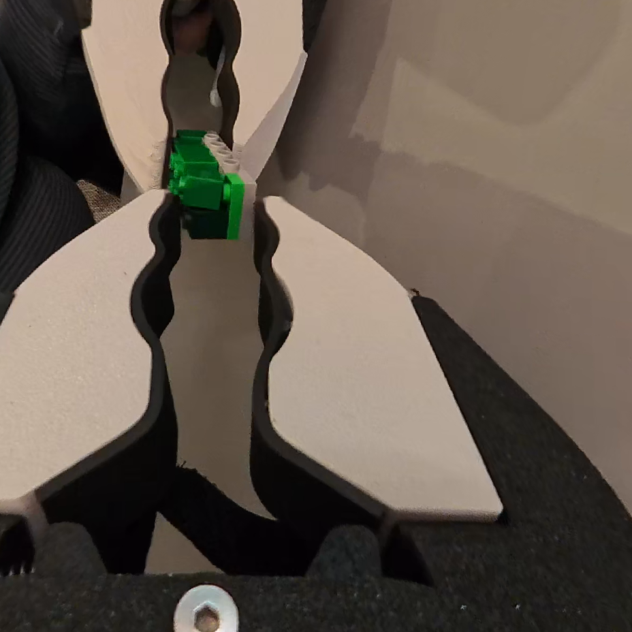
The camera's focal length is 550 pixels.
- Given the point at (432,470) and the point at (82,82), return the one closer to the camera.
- the point at (432,470)
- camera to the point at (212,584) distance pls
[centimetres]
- 5.5 centimetres
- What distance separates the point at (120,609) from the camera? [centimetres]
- 5.2 centimetres
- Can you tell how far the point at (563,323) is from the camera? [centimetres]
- 16.9 centimetres
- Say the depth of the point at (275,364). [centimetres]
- 8.3 centimetres
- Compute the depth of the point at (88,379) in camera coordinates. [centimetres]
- 7.5 centimetres
